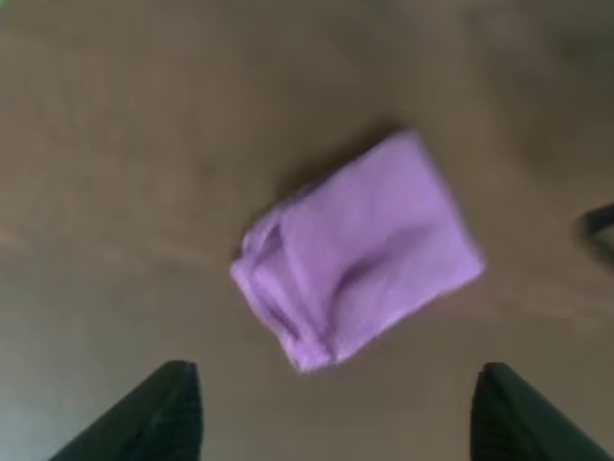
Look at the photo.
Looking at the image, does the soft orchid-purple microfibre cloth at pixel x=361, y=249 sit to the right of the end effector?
yes

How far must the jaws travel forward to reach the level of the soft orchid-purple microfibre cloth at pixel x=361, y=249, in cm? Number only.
28.2

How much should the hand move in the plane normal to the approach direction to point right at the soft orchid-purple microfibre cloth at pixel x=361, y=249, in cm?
2.0 to the right, 15.6 down

